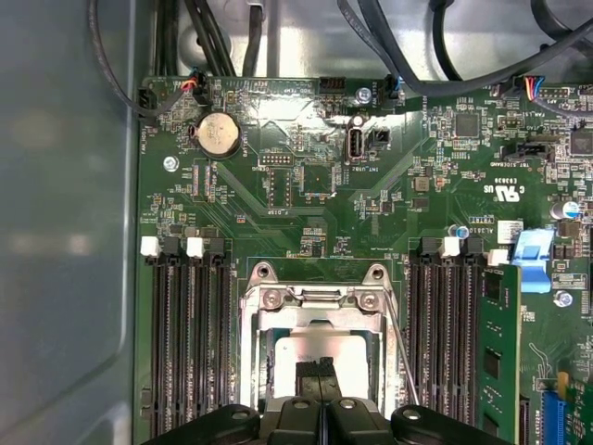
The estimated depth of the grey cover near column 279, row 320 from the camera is 17 cm.
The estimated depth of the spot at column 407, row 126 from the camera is 18 cm.
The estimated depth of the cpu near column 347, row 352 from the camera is 17 cm.
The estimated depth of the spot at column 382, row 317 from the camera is 17 cm.
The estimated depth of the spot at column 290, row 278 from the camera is 18 cm.
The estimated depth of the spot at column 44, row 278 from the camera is 12 cm.
